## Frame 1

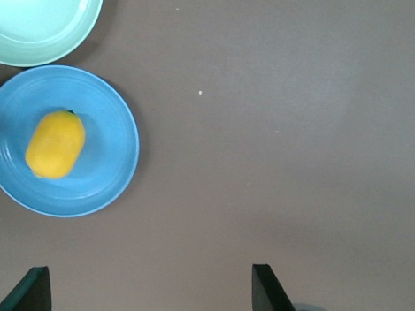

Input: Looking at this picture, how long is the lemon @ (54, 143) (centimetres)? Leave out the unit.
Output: 8.5
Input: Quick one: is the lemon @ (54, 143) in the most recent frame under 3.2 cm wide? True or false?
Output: false
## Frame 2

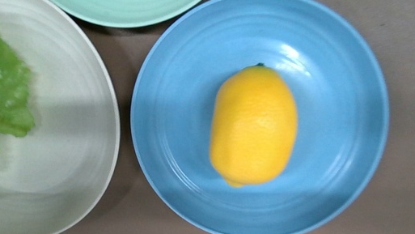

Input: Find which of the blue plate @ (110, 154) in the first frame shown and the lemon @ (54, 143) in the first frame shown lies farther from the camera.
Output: blue plate
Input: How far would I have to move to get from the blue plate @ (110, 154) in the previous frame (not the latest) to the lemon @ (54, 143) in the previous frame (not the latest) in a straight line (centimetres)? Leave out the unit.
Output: 8.0
